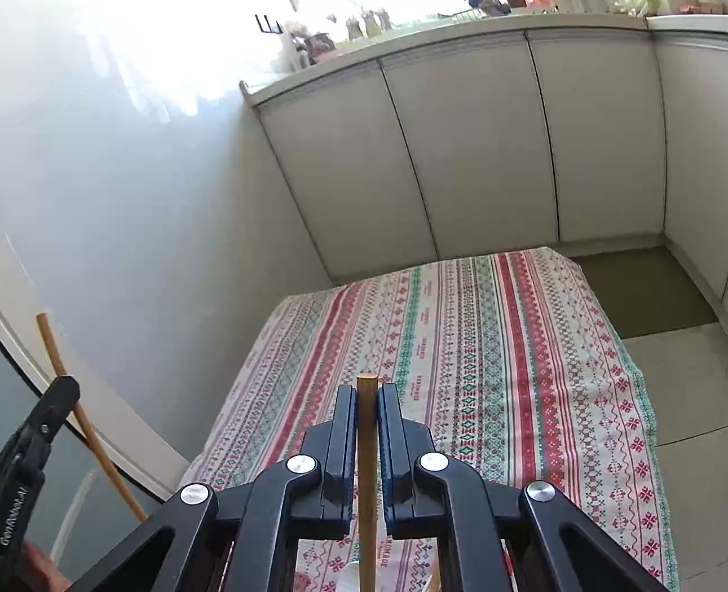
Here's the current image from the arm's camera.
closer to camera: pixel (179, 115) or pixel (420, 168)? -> pixel (179, 115)
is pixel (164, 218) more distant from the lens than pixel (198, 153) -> no
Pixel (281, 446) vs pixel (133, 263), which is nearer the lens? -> pixel (281, 446)
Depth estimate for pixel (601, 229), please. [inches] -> 35.0
